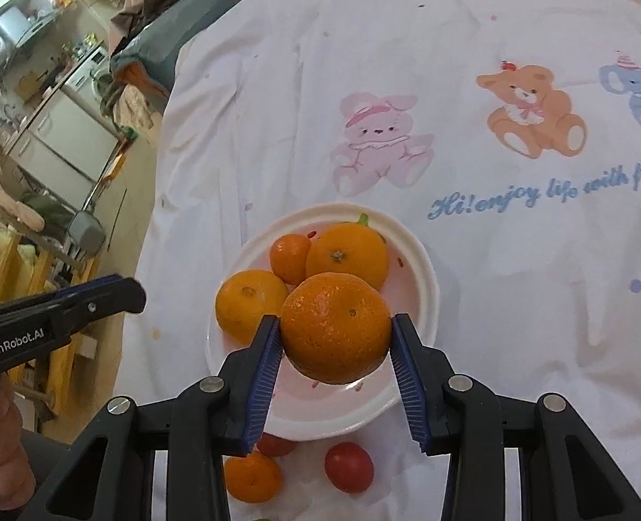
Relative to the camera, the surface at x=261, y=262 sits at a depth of 302 mm.
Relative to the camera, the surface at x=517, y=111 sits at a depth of 246 mm.
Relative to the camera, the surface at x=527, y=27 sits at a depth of 277 mm.
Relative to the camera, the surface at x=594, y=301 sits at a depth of 162 mm.
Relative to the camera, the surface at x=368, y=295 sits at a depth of 114 mm.
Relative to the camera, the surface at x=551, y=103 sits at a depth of 231 mm.
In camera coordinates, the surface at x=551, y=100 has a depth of 232 mm.
